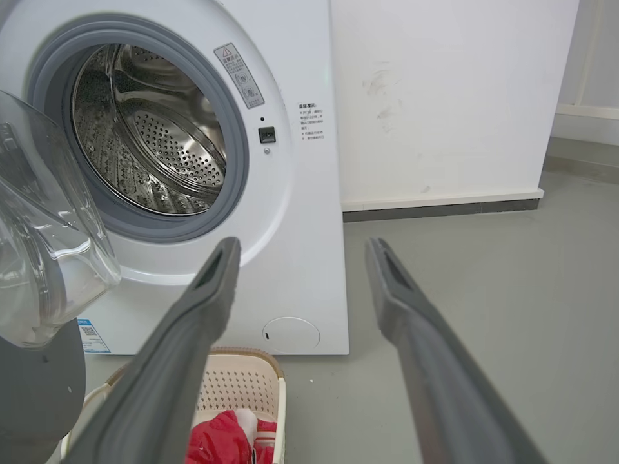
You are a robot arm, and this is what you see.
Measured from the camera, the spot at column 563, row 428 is 52.0 cm away.
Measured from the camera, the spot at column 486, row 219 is 108.2 cm away.
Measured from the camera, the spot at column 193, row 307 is 8.2 cm away.
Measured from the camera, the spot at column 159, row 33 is 37.8 cm away.
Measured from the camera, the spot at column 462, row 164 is 102.5 cm away.
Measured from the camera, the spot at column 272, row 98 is 41.2 cm away.
